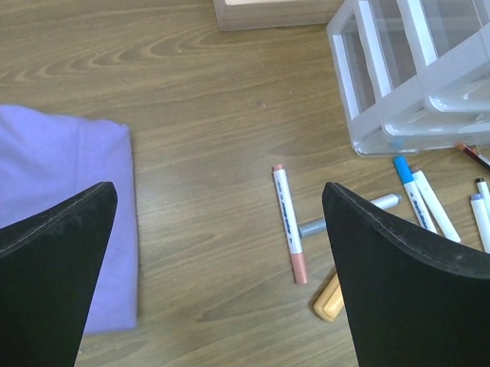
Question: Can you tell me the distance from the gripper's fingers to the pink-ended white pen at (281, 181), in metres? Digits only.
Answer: 0.249

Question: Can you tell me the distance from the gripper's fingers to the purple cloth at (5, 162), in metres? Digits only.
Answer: 0.262

